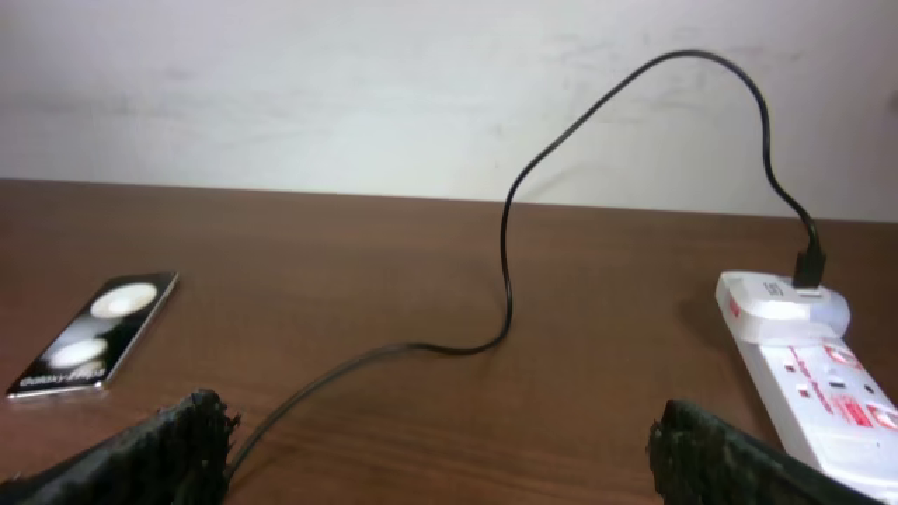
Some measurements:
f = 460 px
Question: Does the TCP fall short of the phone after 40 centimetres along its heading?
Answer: No

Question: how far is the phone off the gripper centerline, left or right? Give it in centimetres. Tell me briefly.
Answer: 29.8 centimetres left or so.

